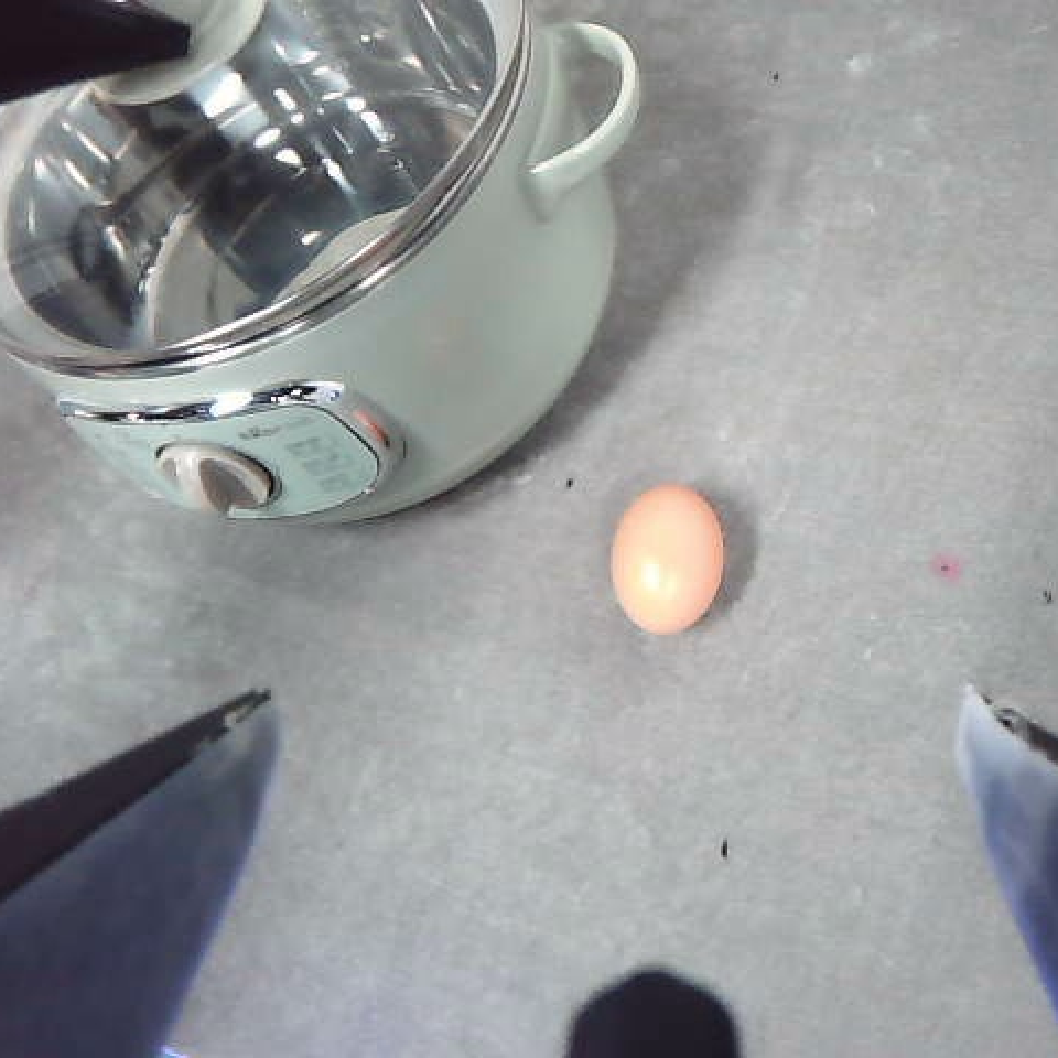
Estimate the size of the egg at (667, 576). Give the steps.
Physical size ≈ 5.6 cm
Edge pixels: (667, 486), (667, 633)
Size in pixels = 633 - 486 = 147 px
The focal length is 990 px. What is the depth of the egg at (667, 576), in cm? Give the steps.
Depth = focal length * physical size / size in pixels = 990 * 5.6 / 147 = 37.7 cm
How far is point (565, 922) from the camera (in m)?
0.354
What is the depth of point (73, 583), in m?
0.463
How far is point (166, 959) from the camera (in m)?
0.101
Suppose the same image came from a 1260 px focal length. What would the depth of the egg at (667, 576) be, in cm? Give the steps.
Depth = focal length * physical size / size in pixels = 1260 * 5.6 / 147 = 48.0 cm
